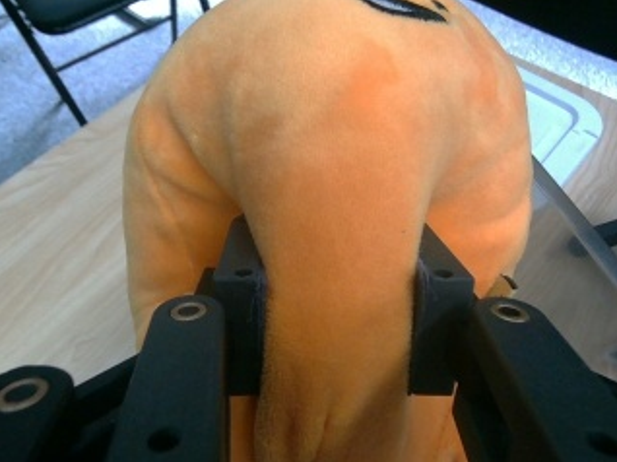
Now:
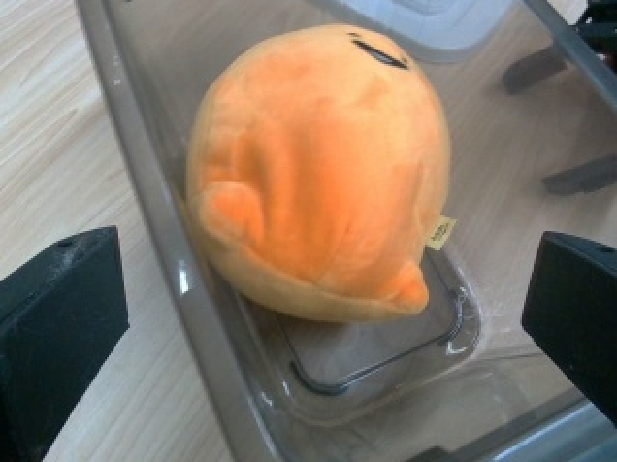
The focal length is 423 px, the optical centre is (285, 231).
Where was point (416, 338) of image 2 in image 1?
out of view
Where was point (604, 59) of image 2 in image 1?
out of view
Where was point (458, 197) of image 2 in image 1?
hidden
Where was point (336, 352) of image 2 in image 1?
out of view
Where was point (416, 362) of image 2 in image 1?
out of view
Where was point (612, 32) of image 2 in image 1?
out of view
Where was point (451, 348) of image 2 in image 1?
out of view
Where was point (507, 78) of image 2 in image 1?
[573, 239]
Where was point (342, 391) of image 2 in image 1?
out of view
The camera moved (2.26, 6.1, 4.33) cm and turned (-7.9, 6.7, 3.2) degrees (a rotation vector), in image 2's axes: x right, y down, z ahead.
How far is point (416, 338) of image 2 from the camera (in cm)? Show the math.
Same point in image 1: out of view, so can't triangulate
Depth ≈ 23.8 cm
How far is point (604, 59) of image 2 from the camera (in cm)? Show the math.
Same point in image 1: out of view, so can't triangulate
Depth ≈ 27.0 cm
